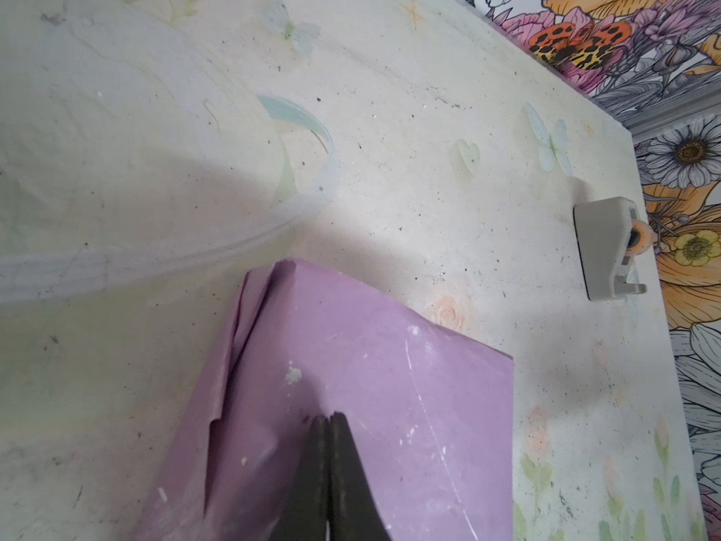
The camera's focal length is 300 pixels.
Which one's further back, the spot at pixel x=408, y=424 or the spot at pixel x=321, y=68?
=> spot at pixel x=321, y=68
Please estimate how far the spot at pixel x=500, y=501 lies from the spot at pixel x=430, y=314. In centimetres, please. Just the number.
=> 12.5
Which is farther from the spot the photo was taken from, the spot at pixel x=500, y=501 or the spot at pixel x=322, y=336?
=> spot at pixel x=500, y=501
please estimate depth for the spot at pixel x=321, y=463
In centimetres, please. Just the number.
=> 7.3
Need depth of the spot at pixel x=430, y=314 from the camera. In centimetres, please. Just the number.
=> 25.0
Tell me the distance from the camera to the spot at pixel x=412, y=228. In centimetres, please. Just the number.
=> 25.0
Could you work out the distance between the spot at pixel x=412, y=228 and the spot at pixel x=321, y=463? In centimetres, please. Just the number.
=> 19.9
